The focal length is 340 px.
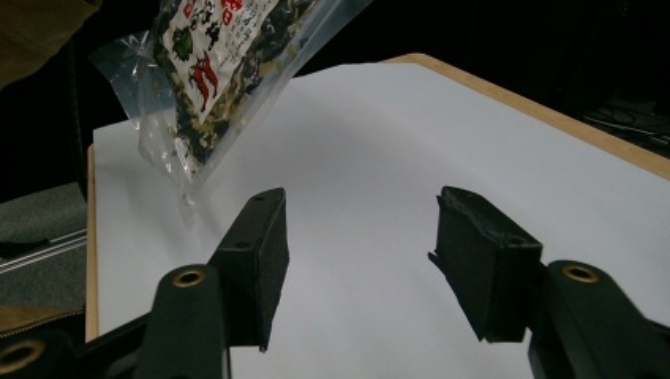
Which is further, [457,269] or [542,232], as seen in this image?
[542,232]

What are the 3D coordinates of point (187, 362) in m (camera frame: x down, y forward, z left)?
(0.024, 0.047, 0.020)

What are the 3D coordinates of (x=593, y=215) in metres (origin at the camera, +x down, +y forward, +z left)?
(0.023, 0.306, -0.233)

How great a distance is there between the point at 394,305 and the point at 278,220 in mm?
189

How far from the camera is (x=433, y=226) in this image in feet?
1.00

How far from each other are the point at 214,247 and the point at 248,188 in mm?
76

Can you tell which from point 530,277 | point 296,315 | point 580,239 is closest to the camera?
point 530,277

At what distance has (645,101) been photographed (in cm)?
172.5

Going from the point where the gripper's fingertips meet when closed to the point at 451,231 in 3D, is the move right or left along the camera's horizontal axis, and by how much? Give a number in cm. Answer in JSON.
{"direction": "right", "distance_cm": 2.2}

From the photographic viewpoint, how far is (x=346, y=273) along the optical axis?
272 millimetres

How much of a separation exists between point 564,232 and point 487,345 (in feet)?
0.44

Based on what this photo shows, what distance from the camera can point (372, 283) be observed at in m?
0.27

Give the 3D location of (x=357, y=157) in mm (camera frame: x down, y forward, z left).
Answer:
(-37, 391, -27)

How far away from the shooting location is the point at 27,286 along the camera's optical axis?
1.10 meters

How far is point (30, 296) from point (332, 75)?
1.20 m

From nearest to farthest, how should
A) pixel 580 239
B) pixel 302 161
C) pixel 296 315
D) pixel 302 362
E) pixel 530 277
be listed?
1. pixel 530 277
2. pixel 302 362
3. pixel 296 315
4. pixel 580 239
5. pixel 302 161

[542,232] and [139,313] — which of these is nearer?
[139,313]

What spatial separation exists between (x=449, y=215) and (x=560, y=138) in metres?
0.39

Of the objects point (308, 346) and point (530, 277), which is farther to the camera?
point (308, 346)

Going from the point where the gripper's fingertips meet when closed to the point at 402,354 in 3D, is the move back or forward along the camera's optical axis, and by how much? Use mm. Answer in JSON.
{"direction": "forward", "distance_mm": 111}

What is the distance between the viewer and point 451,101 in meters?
0.48

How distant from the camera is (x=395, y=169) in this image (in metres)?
0.37

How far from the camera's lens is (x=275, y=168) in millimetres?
380

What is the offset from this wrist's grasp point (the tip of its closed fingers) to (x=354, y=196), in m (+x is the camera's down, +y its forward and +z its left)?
(0.000, 0.229, -0.011)

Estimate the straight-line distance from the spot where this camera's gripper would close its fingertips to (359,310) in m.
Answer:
0.16

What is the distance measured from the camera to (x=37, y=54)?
287mm

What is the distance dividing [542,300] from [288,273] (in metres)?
0.23
